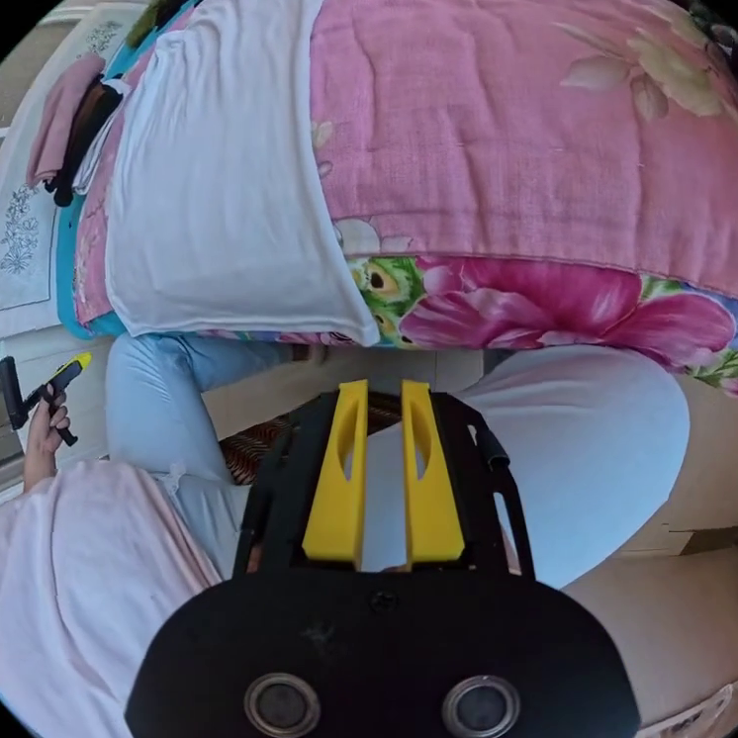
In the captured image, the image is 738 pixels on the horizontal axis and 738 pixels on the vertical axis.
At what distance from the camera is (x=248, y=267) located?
189mm

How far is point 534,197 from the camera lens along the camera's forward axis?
3.88 inches

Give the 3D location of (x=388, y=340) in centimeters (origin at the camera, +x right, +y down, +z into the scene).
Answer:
(1.5, -2.2, 21.3)

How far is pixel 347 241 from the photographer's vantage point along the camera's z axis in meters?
0.15

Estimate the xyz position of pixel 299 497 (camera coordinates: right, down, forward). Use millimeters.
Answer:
(-19, 34, 69)

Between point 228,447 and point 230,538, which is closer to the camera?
point 230,538

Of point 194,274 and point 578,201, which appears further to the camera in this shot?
point 194,274

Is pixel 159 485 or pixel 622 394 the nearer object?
pixel 622 394

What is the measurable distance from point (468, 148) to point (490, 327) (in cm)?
10.1

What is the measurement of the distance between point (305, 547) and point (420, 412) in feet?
0.20

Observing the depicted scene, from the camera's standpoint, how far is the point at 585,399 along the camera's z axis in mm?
119

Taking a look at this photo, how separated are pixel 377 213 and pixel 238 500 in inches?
10.79

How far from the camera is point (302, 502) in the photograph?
6.7cm

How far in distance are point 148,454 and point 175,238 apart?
239 millimetres

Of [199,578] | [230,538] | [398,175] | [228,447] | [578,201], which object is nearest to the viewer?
[578,201]

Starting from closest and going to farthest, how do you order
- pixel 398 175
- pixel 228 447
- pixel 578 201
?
pixel 578 201 < pixel 398 175 < pixel 228 447

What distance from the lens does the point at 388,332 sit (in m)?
0.20

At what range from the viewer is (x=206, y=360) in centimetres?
45.7

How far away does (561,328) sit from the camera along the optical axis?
140 millimetres

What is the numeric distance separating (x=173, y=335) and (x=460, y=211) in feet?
1.53

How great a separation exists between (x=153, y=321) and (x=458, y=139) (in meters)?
0.38

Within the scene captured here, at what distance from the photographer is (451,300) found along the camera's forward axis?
153 mm

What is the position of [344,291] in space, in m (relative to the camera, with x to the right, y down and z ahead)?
(-0.016, -0.049, 0.173)
